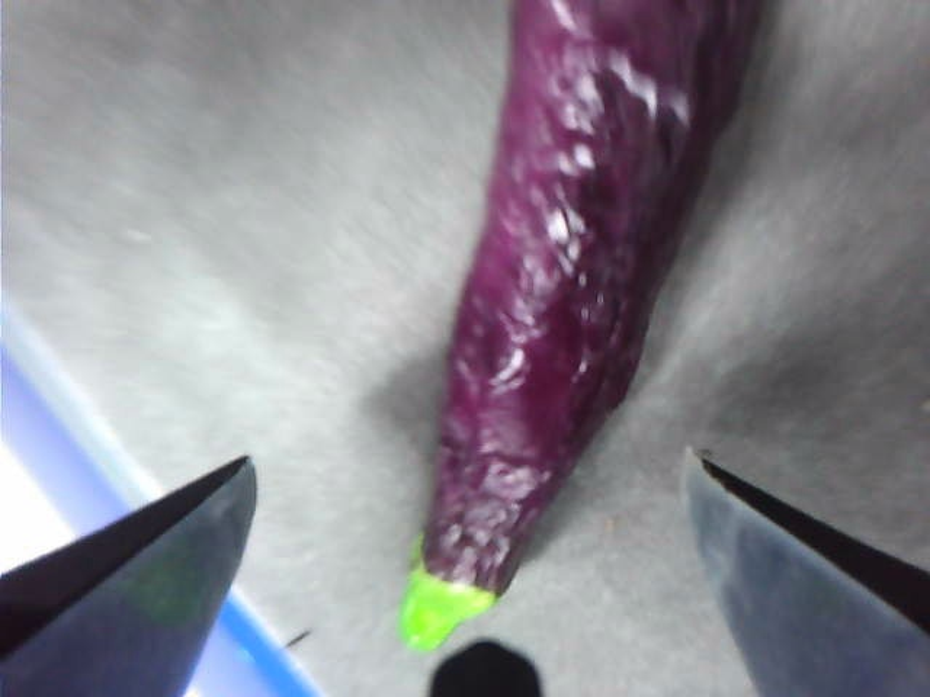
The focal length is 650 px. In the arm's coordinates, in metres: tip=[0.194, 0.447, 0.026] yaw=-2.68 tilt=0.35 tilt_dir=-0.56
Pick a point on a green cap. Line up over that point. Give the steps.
Green cap: at (438, 603)
Where the gripper would land: (475, 472)
Gap right in the image: about -0.007 m
Gap up in the image: about -0.027 m
Image right, in the arm's axes = (cos(yaw), sin(yaw)) = (cos(-2.68), sin(-2.68)) = (-0.895, -0.445)
Image up, in the arm's axes = (-sin(yaw), cos(yaw)) = (0.445, -0.895)
Move = gap right * image right + gap up * image up = -0.007 * (-0.895, -0.445) + (-0.027) * (0.445, -0.895) = (-0.006, 0.027) m
Target = tip + move = (0.194, 0.447) + (-0.006, 0.027) = (0.188, 0.474) m
Length of the move = sqrt((-0.006)^2 + 0.027^2) = 0.028 m
Lined up before moving (within 0.02 m)? 0.028 >= 0.02, so no
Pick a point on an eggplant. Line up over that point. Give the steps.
Eggplant: at (625, 86)
Where the gripper would land: (475, 472)
Gap right in the image: about 0.027 m
Gap up in the image: about 0.069 m
Image right, in the arm's axes = (cos(yaw), sin(yaw)) = (cos(-2.68), sin(-2.68)) = (-0.895, -0.445)
Image up, in the arm's axes = (-sin(yaw), cos(yaw)) = (0.445, -0.895)
Move = gap right * image right + gap up * image up = 0.027 * (-0.895, -0.445) + 0.069 * (0.445, -0.895) = (0.007, -0.074) m
Target = tip + move = (0.194, 0.447) + (0.007, -0.074) = (0.201, 0.373) m
Length of the move = sqrt(0.007^2 + (-0.074)^2) = 0.074 m
Lined up before moving (within 0.02 m)? 0.074 >= 0.02, so no
